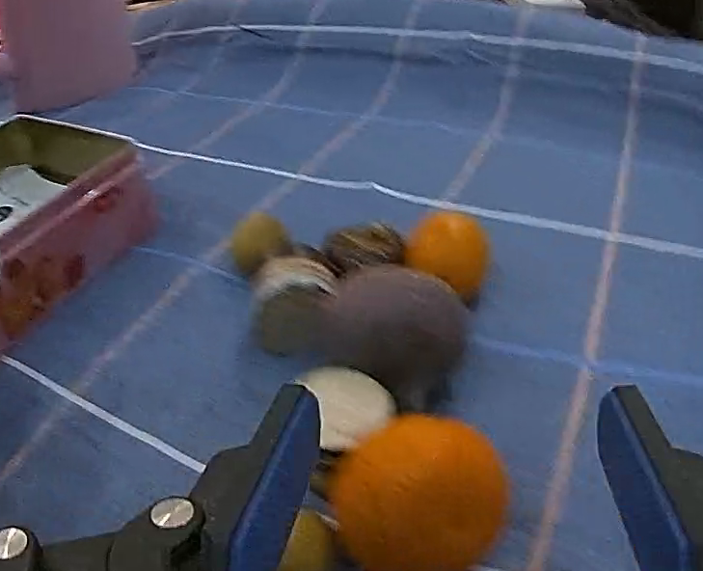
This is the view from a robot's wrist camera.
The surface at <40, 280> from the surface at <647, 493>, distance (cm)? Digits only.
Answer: 25.8
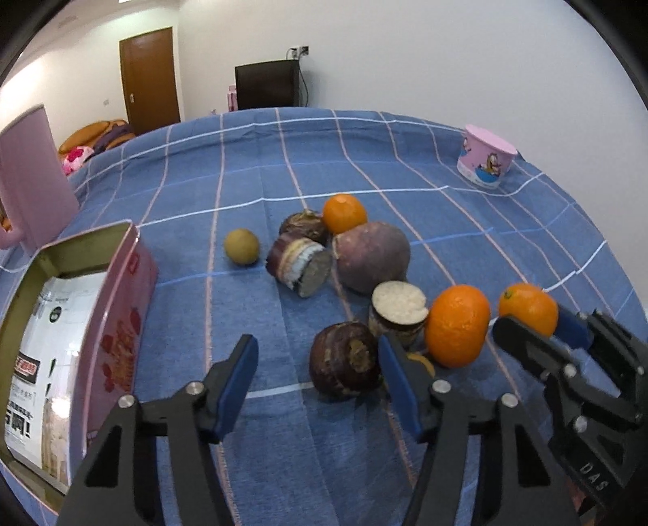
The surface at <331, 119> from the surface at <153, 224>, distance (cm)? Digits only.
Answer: 29.7
